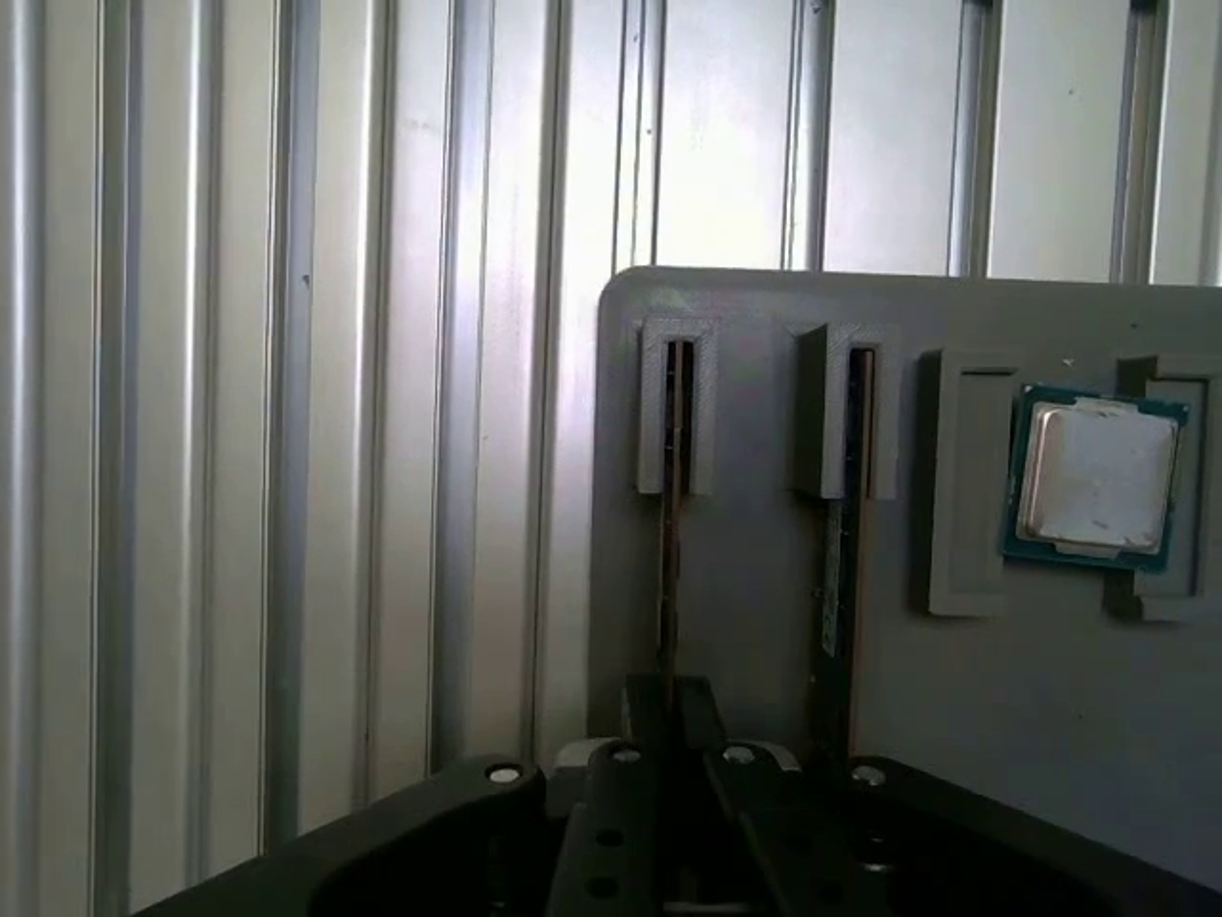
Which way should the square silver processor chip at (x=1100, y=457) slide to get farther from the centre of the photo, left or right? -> right
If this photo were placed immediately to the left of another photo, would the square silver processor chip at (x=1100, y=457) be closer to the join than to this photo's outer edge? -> yes
